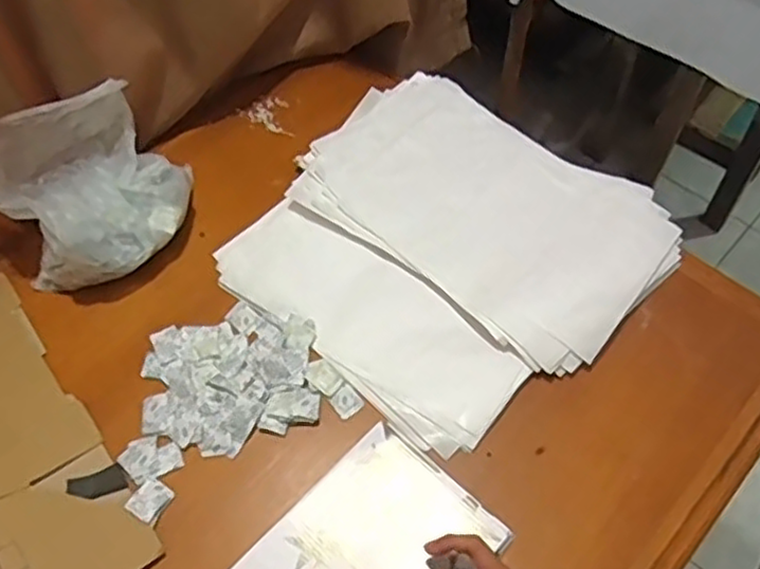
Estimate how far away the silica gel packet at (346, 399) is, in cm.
75.4
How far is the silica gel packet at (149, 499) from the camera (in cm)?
70.0
